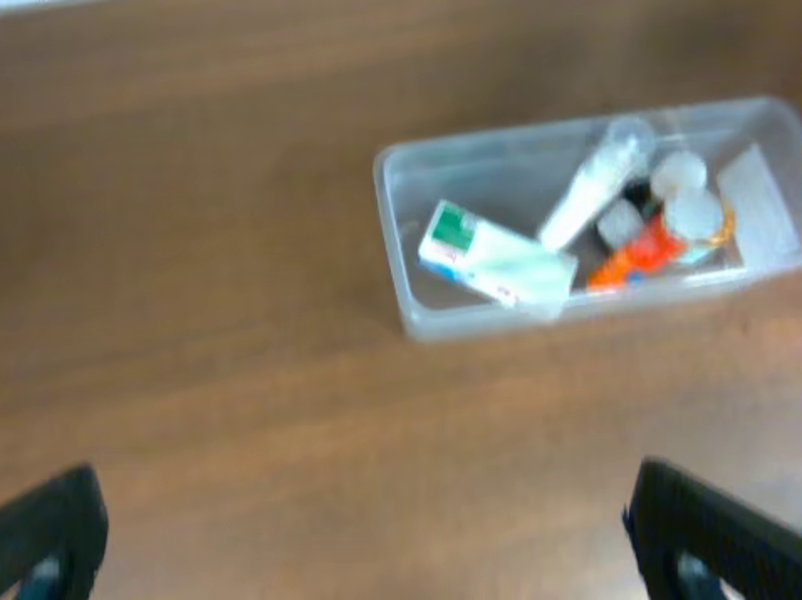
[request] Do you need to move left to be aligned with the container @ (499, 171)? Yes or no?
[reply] No
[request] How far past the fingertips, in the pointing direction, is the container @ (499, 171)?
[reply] Approx. 0.36 meters
